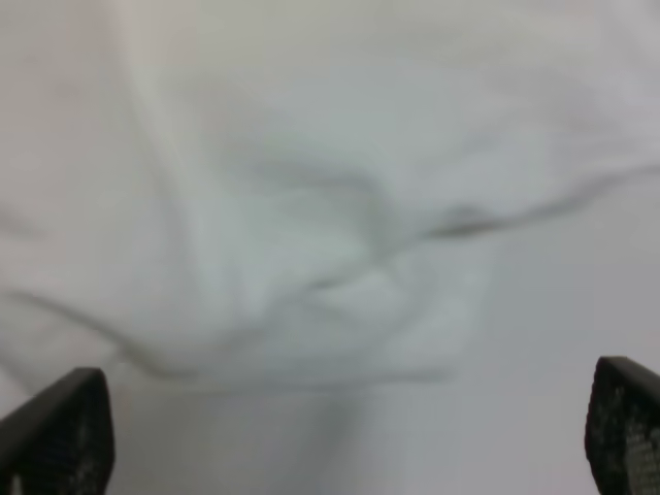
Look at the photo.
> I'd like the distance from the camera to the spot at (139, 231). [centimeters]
17.7
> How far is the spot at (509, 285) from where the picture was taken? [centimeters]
21.3
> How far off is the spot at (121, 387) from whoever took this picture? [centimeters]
18.2
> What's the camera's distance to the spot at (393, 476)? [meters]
0.223
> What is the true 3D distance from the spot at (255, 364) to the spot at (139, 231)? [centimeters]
5.3
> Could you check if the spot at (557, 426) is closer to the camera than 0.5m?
yes
